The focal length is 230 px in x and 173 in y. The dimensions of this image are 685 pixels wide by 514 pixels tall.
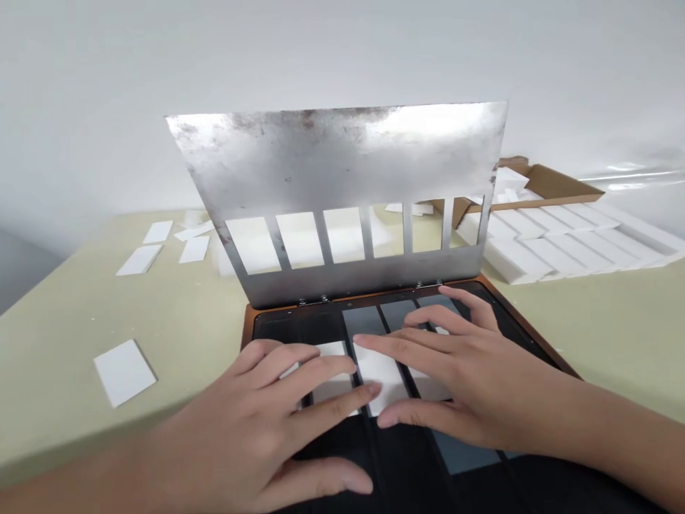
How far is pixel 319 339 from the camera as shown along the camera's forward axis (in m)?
0.240

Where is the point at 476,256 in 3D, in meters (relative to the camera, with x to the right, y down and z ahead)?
(0.165, -0.001, 0.272)

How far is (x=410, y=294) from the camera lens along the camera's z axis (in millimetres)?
279

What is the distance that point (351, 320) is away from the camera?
0.256 meters

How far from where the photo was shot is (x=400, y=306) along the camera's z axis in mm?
267

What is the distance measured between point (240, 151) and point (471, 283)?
1.037ft

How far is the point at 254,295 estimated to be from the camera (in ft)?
0.837

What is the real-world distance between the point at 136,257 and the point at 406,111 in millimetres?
459

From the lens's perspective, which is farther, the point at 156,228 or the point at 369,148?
the point at 156,228

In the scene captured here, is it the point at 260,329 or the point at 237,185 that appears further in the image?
the point at 260,329

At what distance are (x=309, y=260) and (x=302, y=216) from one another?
6.2 centimetres

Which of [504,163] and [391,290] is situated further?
[504,163]

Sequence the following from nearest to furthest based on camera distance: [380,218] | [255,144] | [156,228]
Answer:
[255,144], [380,218], [156,228]

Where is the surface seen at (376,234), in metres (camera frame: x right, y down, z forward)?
(0.036, -0.031, 0.239)

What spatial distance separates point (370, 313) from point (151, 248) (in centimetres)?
38.8

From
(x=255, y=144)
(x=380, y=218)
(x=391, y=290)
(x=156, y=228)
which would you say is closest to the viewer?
(x=255, y=144)

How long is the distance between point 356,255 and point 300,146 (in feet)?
0.471

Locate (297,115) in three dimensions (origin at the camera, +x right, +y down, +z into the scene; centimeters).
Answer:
(-3.5, -14.9, 18.0)

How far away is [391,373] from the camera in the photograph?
0.210 meters

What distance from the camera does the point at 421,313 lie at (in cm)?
20.1

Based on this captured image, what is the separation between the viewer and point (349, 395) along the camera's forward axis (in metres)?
0.182

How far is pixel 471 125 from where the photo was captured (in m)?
0.200

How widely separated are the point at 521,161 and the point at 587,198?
16.8 cm
